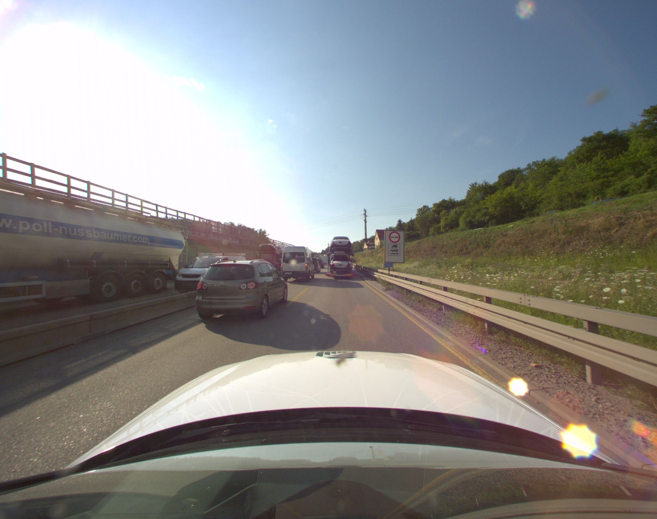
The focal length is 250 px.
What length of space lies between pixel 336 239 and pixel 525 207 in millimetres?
48926

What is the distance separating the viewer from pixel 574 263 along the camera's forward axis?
1734 cm

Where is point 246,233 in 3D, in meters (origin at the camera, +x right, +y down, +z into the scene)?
(-14.74, -4.18, 41.86)

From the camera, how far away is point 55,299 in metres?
9.62

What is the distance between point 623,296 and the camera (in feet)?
18.5

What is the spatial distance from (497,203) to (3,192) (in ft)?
207

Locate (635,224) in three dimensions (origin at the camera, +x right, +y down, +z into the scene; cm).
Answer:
(2151, -234, 1749)

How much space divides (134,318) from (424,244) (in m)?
49.1

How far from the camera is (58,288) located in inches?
308

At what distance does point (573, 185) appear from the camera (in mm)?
45528

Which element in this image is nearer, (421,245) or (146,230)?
(146,230)

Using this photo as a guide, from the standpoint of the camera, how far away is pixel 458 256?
31.2 meters

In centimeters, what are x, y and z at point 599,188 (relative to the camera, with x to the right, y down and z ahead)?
(4401, -1137, 4059)

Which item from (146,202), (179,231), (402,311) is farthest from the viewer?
(146,202)

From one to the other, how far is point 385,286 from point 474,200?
225 feet

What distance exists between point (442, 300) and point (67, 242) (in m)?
11.8

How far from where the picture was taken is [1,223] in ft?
21.5

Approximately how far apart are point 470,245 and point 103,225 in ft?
117

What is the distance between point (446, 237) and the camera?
43.5 meters

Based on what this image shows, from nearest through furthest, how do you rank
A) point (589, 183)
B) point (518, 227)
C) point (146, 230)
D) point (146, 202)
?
point (146, 230), point (146, 202), point (518, 227), point (589, 183)

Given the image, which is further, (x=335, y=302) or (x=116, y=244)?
(x=116, y=244)

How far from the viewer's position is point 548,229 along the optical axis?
24100mm
